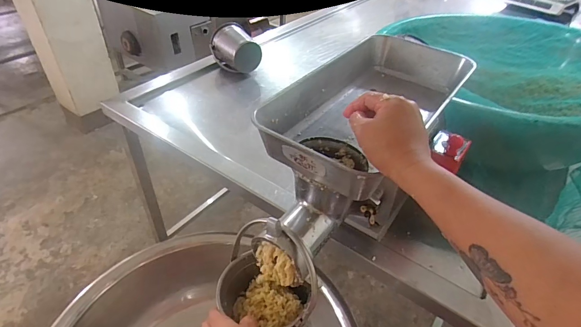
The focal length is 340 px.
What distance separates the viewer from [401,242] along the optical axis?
2.132ft

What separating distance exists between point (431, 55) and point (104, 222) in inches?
62.25

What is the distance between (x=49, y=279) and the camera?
138.8cm

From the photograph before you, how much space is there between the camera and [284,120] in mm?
506

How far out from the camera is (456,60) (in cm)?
59.7

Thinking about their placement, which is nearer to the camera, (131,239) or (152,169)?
(131,239)

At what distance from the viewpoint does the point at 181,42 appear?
84.12 inches

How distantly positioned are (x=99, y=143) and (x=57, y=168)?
0.252m

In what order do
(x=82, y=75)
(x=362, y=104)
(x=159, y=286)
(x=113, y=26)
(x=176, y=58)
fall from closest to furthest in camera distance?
(x=362, y=104) < (x=159, y=286) < (x=82, y=75) < (x=176, y=58) < (x=113, y=26)

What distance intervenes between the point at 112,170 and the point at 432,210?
6.262ft

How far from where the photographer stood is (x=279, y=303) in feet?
1.644

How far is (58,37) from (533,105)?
6.830ft

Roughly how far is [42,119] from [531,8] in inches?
113.44

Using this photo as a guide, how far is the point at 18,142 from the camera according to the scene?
2.050m

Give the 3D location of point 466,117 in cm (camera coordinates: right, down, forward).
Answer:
(32.6, -8.6, 63.0)

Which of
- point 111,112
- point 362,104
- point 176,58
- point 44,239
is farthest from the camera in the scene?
point 176,58

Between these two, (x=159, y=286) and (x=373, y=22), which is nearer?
(x=159, y=286)

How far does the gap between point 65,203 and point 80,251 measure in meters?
0.334

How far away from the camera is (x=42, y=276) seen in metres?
1.397

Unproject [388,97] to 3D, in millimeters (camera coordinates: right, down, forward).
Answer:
(104, -70, 363)

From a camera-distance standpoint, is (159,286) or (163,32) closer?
(159,286)

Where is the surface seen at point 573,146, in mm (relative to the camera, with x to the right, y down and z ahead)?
(583, -35, 701)

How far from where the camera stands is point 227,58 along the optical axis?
3.546ft
